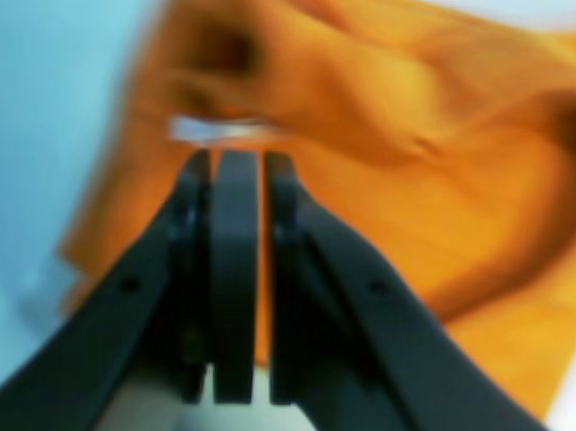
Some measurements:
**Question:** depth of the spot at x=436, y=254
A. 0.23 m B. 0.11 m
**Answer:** A

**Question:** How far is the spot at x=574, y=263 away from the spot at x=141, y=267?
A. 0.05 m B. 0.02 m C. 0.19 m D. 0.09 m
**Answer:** C

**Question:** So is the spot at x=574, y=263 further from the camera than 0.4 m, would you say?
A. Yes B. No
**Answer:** B

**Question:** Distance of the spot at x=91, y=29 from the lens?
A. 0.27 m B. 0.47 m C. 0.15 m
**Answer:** A

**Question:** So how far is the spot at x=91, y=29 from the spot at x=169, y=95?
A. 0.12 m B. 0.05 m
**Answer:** B

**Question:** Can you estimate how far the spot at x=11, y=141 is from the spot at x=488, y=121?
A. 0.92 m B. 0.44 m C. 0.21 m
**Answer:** C

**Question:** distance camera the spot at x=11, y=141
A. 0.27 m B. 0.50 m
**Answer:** A

